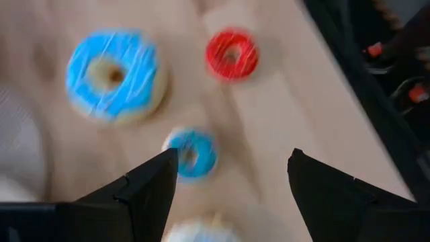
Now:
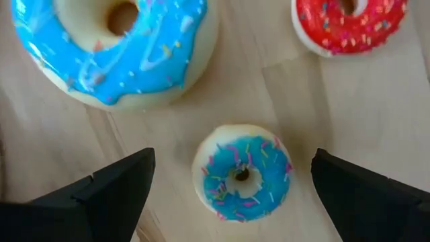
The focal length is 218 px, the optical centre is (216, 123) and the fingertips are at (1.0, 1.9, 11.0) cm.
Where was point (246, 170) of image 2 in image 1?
[190, 151]
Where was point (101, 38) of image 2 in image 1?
[108, 87]
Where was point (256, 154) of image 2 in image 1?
[194, 140]
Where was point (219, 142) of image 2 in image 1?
[170, 136]
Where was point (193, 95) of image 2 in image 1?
[157, 116]
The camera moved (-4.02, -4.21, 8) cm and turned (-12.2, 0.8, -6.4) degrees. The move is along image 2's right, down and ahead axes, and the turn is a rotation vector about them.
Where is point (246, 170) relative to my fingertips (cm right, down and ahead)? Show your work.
In image 1: (190, 151)
Lens distortion: small
Corrected for the turn = (190, 151) rotated by (12.2, -0.8, 6.4) degrees = (187, 101)
Disparity in y = 101 - 170 = -69 px
Pixels from centre = 101 - 123 = -22 px
Depth = (focal length · move down - pixels from centre · move ahead) / disparity = (218 · (-4.21) - (-22) · 8) / (-69) = (-917.78 - (-176)) / (-69) = -741.78 / (-69) = 10.8 cm
Right of the camera = (x - centre x) · depth / focal length = (246 - 216) · 10.8 / 218 = 1.5 cm
Down from the camera = (y - centre y) · depth / focal length = (170 - 123) · 10.8 / 218 = 2.3 cm
Offset = (right, down, depth) - fingertips = (1.5, 2.3, 10.8) - (1.0, 1.9, 11.0) = (0.5, 0.4, -0.2) cm
Would the fingertips close on that exact spot? yes
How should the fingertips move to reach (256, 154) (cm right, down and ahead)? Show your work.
In image 1: (194, 140)
Lens distortion: small
Corrected for the turn = (194, 140) rotated by (12.2, -0.8, 6.4) degrees = (192, 91)
Disparity in x = 192 - 256 = -64 px
Pixels from centre = 192 - 216 = -24 px
Depth = (focal length · move right - pixels from centre · move ahead) / disparity = (218 · (-4.02) - (-24) · 8) / (-64) = (-876.36 - (-192)) / (-64) = -684.36 / (-64) = 10.7 cm
Right of the camera = (x - centre x) · depth / focal length = (256 - 216) · 10.7 / 218 = 2.0 cm
Down from the camera = (y - centre y) · depth / focal length = (154 - 123) · 10.7 / 218 = 1.5 cm
Offset = (right, down, depth) - fingertips = (2.0, 1.5, 10.7) - (1.0, 1.9, 11.0) = (1.0, -0.4, -0.3) cm
Would the fingertips close on that exact spot? yes
